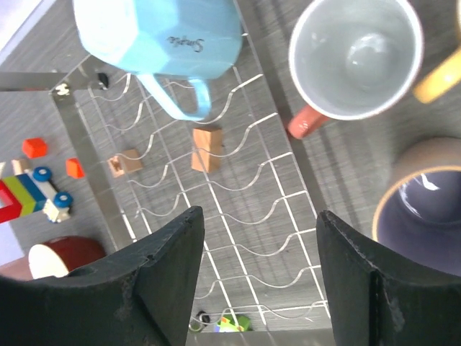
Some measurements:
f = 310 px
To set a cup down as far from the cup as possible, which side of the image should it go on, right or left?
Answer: left
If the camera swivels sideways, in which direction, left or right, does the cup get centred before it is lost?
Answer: right
